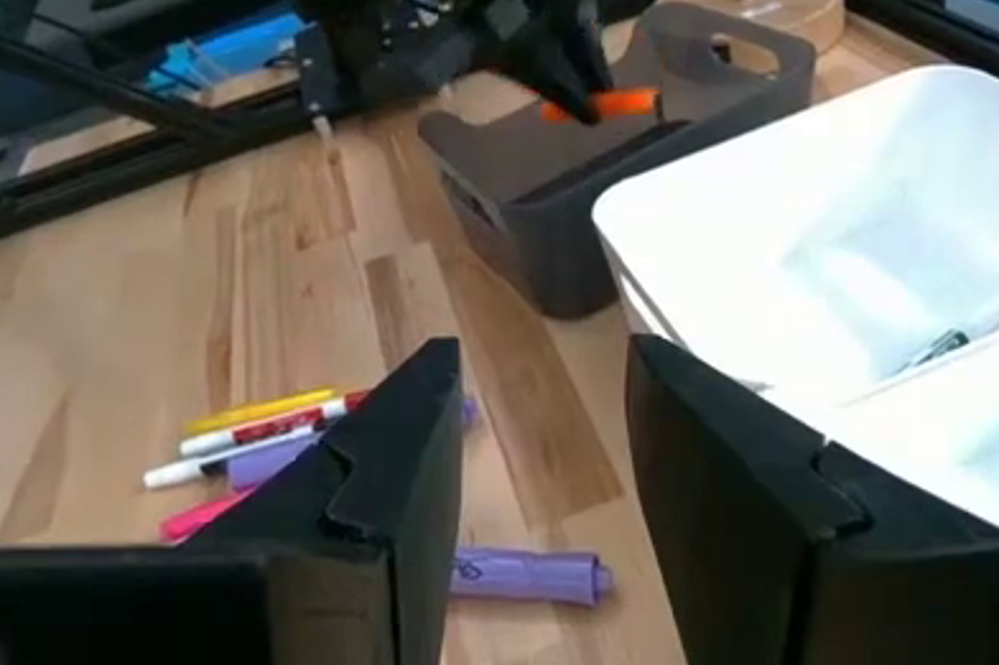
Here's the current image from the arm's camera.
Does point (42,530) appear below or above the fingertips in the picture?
below
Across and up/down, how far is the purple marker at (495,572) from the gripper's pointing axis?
left 0.3 cm, then down 17.7 cm
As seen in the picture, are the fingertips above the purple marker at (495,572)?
yes
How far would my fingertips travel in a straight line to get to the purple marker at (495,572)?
about 23.4 cm
